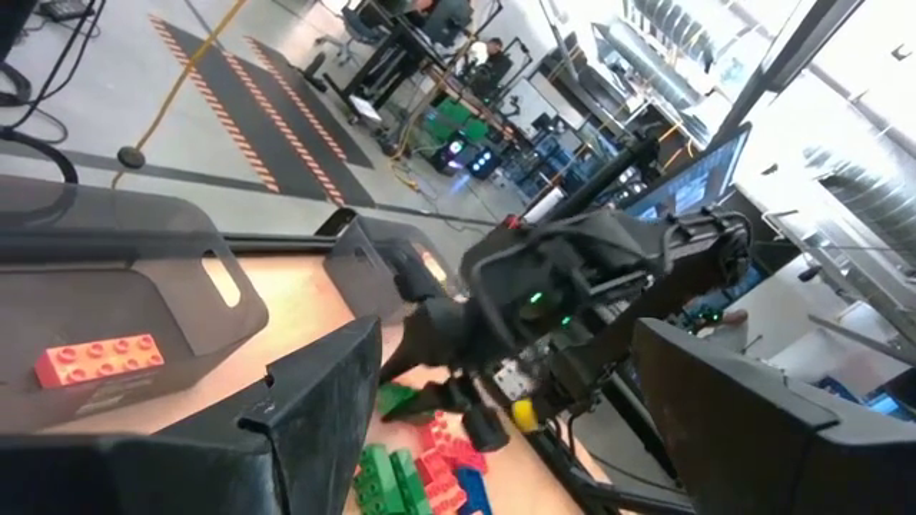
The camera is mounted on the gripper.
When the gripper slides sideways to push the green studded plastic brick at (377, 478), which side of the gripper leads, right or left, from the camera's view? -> Left
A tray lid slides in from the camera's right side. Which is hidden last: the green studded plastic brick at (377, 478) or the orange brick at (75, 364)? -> The orange brick
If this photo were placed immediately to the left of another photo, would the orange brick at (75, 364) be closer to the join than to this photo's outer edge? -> No
